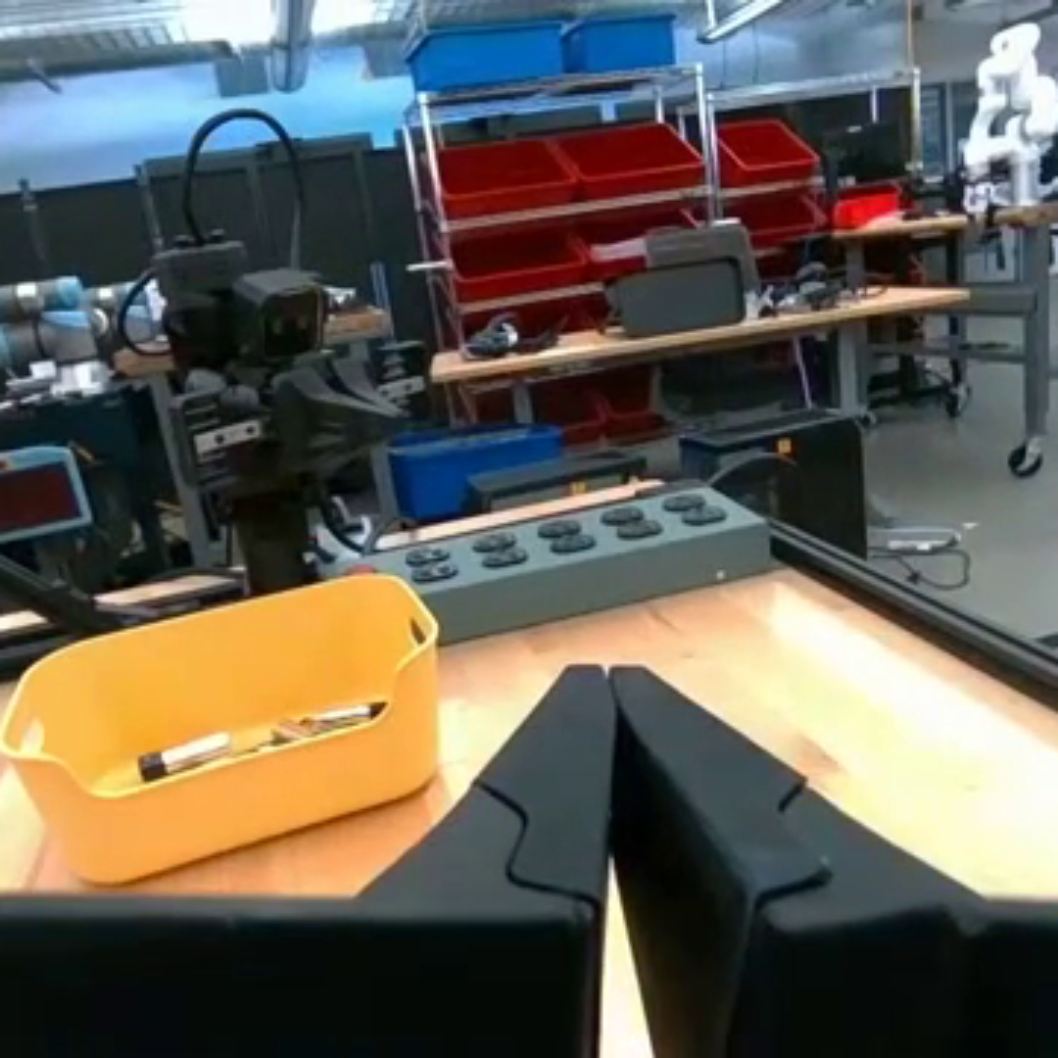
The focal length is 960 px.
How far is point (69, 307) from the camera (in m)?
2.441
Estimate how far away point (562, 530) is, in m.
0.716
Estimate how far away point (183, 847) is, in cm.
43.6
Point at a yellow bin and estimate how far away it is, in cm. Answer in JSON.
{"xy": [321, 648], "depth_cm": 55.4}
